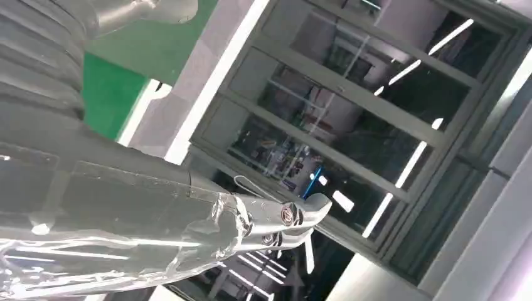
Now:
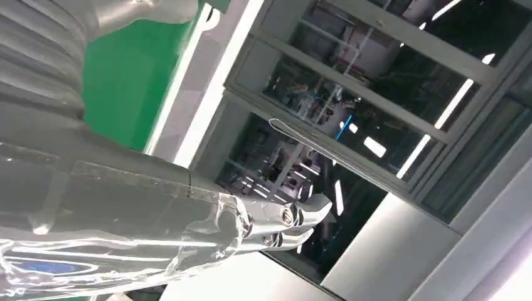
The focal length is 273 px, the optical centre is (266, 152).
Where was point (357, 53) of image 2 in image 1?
[323, 112]
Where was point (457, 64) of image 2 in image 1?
[410, 128]
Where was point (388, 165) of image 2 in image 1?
[354, 224]
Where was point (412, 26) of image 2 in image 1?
[368, 92]
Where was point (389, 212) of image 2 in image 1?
[359, 272]
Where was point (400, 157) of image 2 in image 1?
[365, 217]
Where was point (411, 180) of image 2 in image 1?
[377, 240]
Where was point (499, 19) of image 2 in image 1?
[441, 91]
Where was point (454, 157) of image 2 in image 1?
[416, 215]
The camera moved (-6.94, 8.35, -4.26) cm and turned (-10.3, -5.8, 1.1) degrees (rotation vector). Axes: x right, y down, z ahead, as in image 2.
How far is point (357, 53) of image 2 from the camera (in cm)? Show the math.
In image 1: (323, 112)
Lens distortion: small
Without the rotation = (323, 112) rotated by (10.3, 5.8, -1.1) degrees = (355, 57)
Parallax in y = 57 - 53 = 4 px, too small to triangulate
Depth by eye ≈ 286.4 cm
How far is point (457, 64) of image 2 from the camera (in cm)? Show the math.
In image 1: (410, 128)
Lens distortion: small
Without the rotation = (410, 128) rotated by (10.3, 5.8, -1.1) degrees = (452, 71)
Parallax in y = 71 - 64 = 7 px, too small to triangulate
Depth by eye ≈ 269.4 cm
